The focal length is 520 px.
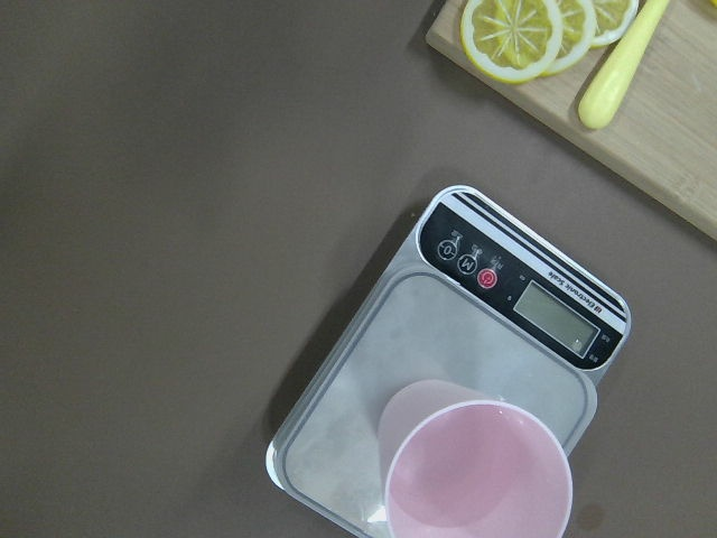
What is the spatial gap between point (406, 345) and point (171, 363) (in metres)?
0.137

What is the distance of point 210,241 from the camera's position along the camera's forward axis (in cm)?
30.5

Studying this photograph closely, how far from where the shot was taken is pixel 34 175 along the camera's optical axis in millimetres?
292

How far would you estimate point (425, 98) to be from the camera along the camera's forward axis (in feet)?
1.042

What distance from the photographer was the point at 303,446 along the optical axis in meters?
0.279

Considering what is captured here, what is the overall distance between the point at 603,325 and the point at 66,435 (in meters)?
0.322

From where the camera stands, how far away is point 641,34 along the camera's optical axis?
0.308 metres

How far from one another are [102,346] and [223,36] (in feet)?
0.632

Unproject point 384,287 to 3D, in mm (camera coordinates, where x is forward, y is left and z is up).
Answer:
(283, -14, -8)

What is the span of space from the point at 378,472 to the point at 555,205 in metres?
0.195

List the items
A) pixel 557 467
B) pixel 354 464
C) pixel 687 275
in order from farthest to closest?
1. pixel 687 275
2. pixel 354 464
3. pixel 557 467

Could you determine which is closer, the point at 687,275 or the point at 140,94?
the point at 140,94

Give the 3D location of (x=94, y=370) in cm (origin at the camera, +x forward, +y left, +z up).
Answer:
(30.0, 15.2, -5.7)

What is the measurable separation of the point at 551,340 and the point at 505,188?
0.097m

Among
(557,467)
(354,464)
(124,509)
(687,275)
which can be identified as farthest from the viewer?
(687,275)

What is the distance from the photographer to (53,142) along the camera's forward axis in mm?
293

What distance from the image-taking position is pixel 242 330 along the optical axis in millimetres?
309

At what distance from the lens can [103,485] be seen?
302 mm

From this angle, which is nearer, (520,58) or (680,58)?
(520,58)

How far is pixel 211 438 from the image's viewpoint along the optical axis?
309 millimetres

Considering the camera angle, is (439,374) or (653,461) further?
(653,461)

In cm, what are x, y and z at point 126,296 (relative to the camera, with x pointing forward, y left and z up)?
(30.0, 13.4, -1.4)

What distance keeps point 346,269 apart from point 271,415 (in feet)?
0.323
